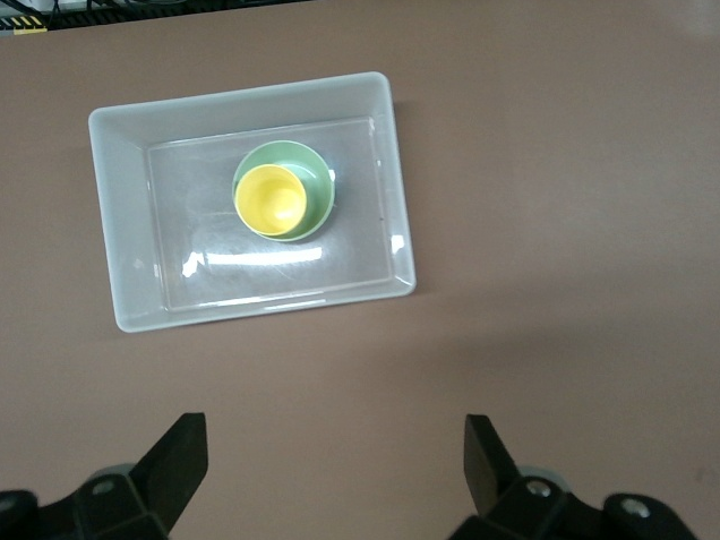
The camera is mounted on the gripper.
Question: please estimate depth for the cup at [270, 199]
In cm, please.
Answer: 50.5 centimeters

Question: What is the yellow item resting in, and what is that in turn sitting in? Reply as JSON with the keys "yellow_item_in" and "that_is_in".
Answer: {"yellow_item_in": "green bowl", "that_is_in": "white plastic tray"}

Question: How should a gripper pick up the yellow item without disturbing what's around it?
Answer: Pinch its rim gently, lift slowly

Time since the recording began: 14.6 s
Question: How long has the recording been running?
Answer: The recording has been running for 14.6 seconds.

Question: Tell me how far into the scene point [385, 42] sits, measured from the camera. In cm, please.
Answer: 57.1 centimeters

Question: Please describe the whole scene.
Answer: A pale rectangular plastic tray sits on a plain brownish surface, holding a green bowl with a smaller yellow cup resting in it. Two black gripper arms reach in from the bottom corners. Some dark cables can be seen at the top left edge.

